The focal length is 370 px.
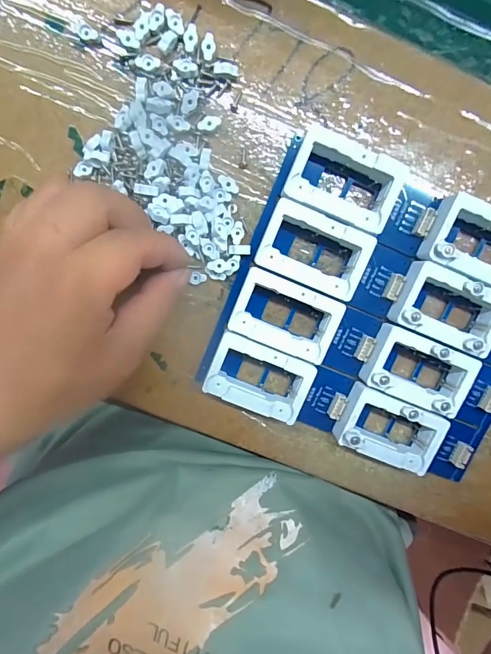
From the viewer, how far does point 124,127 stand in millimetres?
208

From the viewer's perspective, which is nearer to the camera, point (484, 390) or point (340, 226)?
point (340, 226)

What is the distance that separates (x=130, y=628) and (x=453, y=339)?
230mm

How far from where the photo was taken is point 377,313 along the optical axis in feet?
0.77

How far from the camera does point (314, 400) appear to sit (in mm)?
243

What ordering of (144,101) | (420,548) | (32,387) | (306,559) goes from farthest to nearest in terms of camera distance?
(420,548) → (306,559) → (144,101) → (32,387)

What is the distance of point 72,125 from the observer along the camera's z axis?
0.703 ft

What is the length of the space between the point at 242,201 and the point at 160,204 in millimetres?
49

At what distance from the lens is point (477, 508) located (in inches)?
10.29

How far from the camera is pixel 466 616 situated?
596 millimetres

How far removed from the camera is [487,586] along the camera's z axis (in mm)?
673

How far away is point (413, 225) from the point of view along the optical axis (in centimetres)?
22.4

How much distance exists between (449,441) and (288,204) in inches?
7.43

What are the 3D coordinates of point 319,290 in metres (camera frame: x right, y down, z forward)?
(0.043, -0.022, 0.219)

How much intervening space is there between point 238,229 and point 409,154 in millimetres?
110

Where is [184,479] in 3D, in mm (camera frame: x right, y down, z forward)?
(-37, 94, 229)

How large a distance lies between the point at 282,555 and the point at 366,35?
0.31 m

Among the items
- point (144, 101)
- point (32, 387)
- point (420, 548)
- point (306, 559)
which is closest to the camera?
point (32, 387)

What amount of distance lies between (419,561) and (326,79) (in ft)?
2.69

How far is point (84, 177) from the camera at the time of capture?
21.2cm

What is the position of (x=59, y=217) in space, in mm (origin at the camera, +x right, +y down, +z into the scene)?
(-79, -46, 157)

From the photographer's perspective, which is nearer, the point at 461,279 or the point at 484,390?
the point at 461,279
